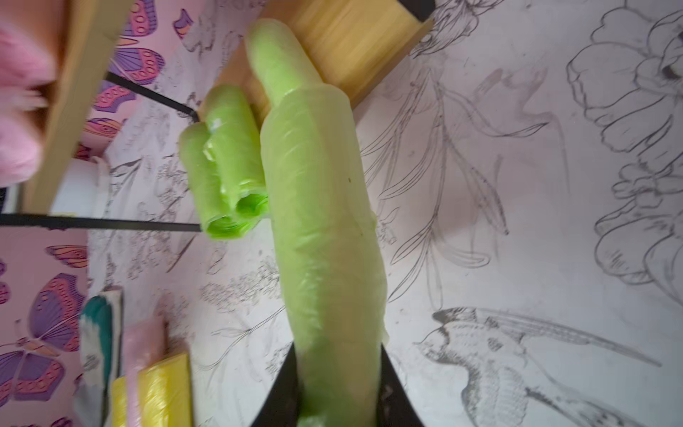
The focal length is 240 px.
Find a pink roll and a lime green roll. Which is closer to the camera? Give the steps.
Pink roll: pixel (143, 347), depth ≈ 34.8 cm
Lime green roll: pixel (233, 146), depth ≈ 23.8 cm
Comparison: 23.8 < 34.8
Closer to the camera: lime green roll
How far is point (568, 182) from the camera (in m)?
0.149
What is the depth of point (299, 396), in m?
0.069
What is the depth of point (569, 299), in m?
0.144
